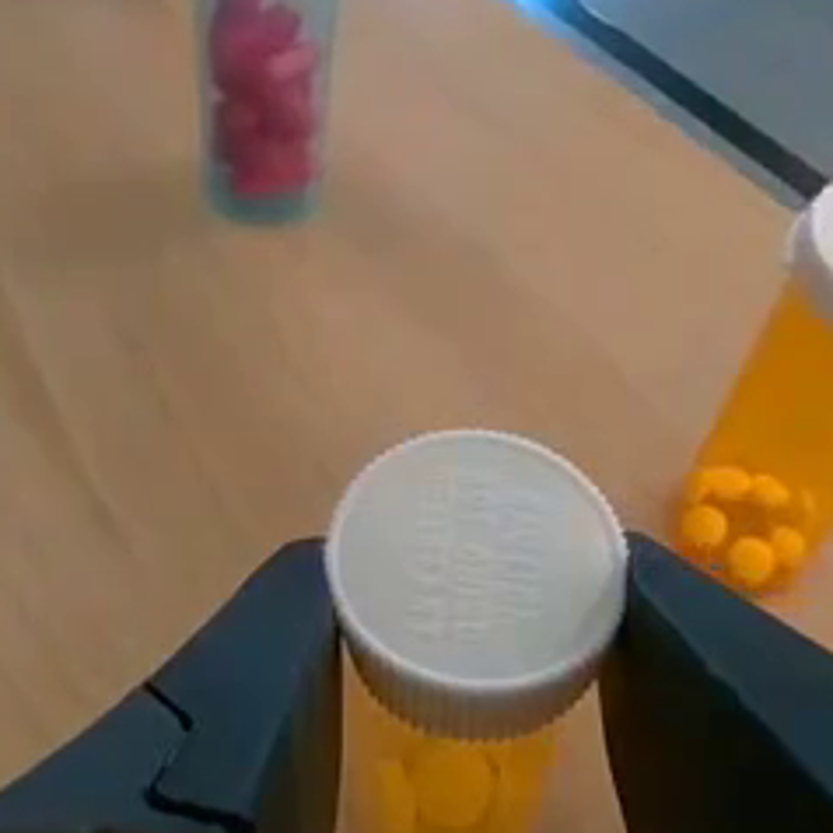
(1) the white cap near x=474, y=551, width
Measure in centimeters. Leave out the unit.
Solution: 2.5
(2) What distance separates the white cap near x=474, y=551 from the camera in centimeters? Leave out the unit.
Solution: 9.7
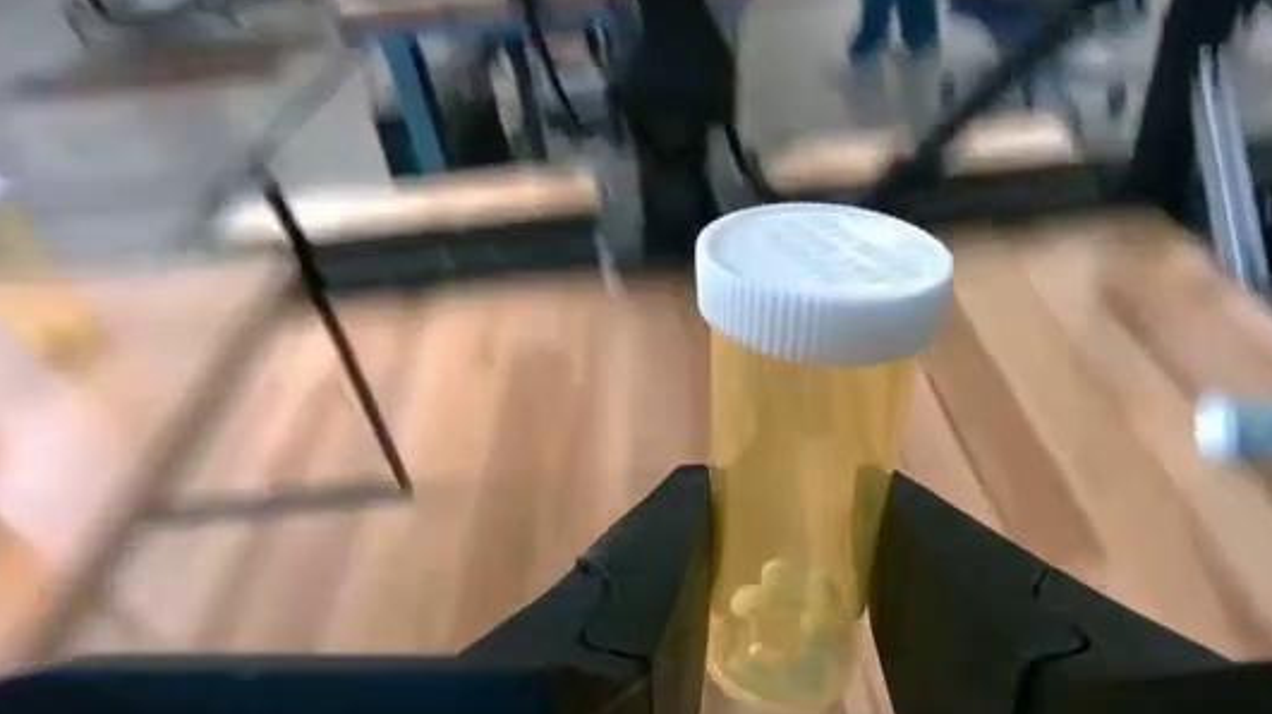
(3) the white ribbed cap near x=822, y=276, width
Measure in centimeters. Leave out the unit.
Solution: 2.6
(4) What distance separates the white ribbed cap near x=822, y=276 from the camera in centimeters? Leave out the unit.
Solution: 7.7
